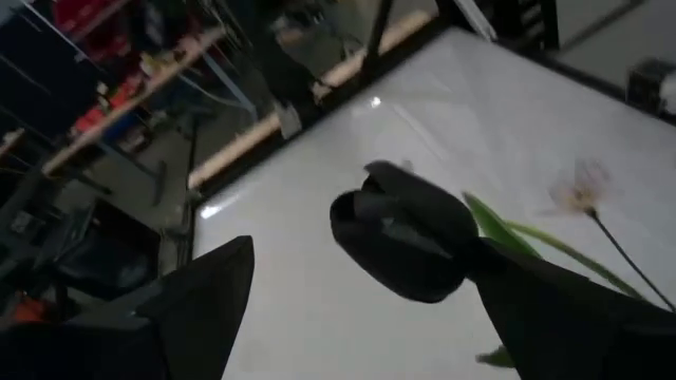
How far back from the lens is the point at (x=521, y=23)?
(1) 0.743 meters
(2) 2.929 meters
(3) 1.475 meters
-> 1
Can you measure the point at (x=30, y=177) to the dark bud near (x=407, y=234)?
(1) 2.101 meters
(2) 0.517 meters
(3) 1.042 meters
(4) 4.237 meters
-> 4
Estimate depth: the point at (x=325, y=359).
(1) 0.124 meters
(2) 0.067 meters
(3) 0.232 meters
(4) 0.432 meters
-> 4
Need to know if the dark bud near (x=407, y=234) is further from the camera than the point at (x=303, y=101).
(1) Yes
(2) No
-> 2
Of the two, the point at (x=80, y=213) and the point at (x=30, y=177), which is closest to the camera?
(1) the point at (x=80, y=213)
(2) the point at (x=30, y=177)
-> 1
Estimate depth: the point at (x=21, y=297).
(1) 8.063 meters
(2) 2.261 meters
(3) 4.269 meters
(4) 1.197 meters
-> 2
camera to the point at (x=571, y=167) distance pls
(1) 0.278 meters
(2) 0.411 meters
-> 2
